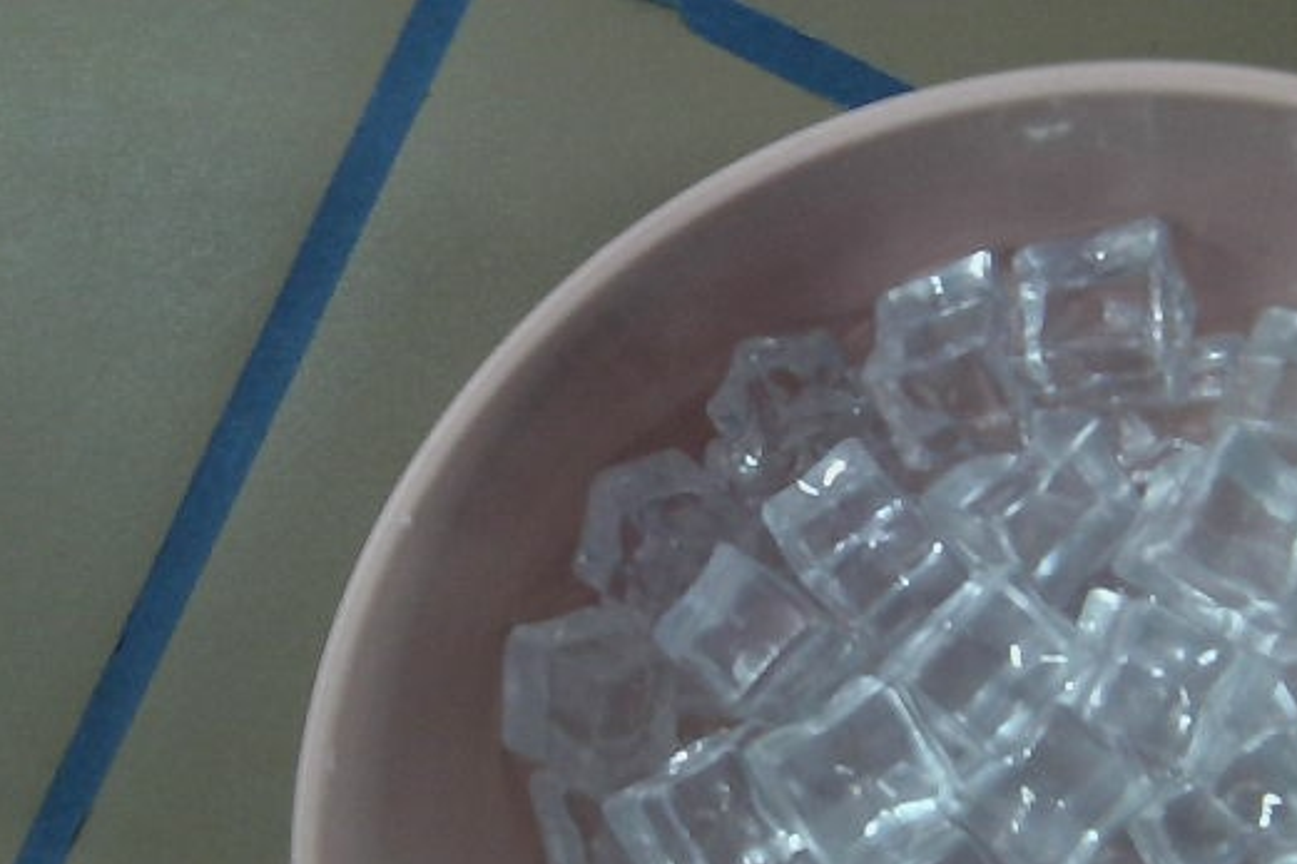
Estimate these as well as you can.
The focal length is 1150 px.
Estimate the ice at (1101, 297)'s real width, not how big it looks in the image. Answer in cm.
2.6 cm
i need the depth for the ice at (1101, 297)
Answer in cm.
17.6 cm
